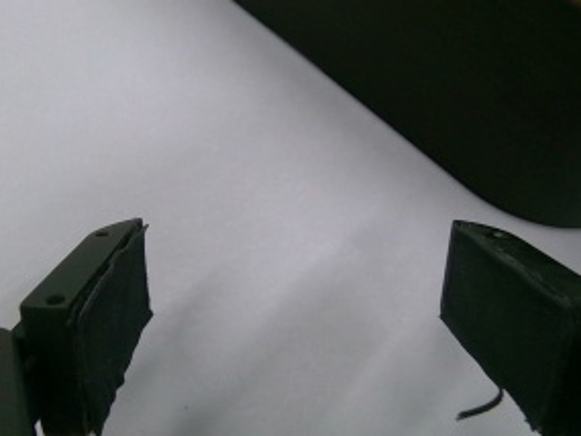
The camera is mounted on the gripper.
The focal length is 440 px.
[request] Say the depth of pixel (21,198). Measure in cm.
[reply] 13.2 centimeters
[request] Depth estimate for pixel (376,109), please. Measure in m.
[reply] 0.164 meters
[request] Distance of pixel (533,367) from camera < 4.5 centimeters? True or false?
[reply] false
